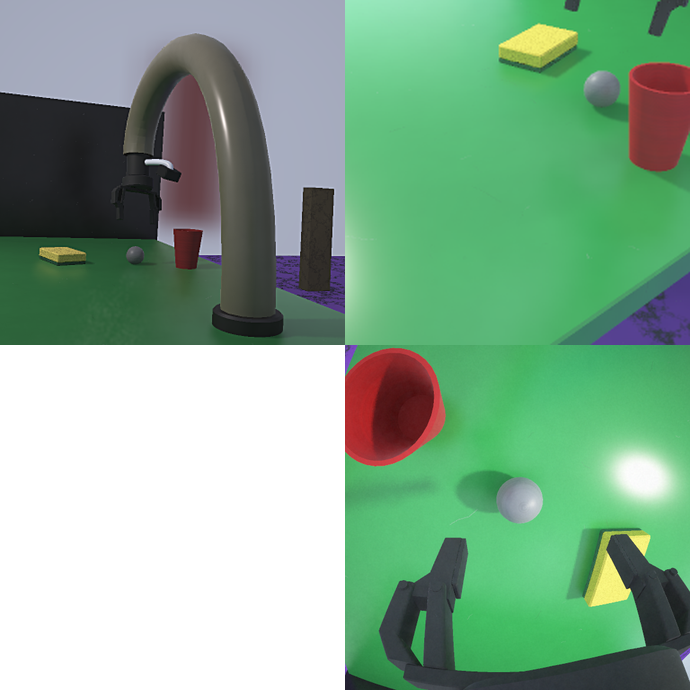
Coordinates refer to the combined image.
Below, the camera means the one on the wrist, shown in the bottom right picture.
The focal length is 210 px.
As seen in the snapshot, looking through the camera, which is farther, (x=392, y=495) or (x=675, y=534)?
(x=675, y=534)

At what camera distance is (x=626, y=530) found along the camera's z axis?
234 millimetres

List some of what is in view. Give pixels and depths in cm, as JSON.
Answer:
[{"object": "ball", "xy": [519, 500], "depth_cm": 16.2}, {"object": "cup", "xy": [387, 407], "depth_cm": 13.0}, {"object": "sponge", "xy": [604, 571], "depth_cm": 22.6}]

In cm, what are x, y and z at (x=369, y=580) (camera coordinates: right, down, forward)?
(-17.9, 7.8, 20.6)

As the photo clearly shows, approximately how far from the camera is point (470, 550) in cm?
21.4

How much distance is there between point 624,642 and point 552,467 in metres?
0.40

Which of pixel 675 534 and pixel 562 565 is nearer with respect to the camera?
pixel 562 565

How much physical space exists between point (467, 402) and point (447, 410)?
0.02 meters

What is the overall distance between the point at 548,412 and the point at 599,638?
36.5cm

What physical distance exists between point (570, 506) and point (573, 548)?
0.173 feet

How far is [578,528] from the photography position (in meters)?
0.23

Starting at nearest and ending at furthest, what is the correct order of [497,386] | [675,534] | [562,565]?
[497,386] → [562,565] → [675,534]

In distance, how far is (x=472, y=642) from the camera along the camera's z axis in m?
0.27

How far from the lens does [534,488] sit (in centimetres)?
16.9

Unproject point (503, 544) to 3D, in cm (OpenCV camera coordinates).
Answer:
(-1.4, 2.8, 21.8)

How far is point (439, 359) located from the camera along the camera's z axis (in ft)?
0.47

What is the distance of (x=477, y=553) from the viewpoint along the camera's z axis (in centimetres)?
21.6

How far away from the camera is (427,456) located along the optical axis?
0.17 m
